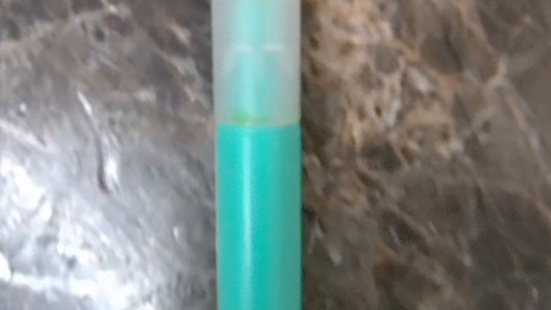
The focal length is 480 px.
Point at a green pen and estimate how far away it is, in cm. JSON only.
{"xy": [259, 270], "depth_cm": 7.9}
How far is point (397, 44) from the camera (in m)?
0.090
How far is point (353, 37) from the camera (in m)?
0.091
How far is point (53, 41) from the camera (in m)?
0.094
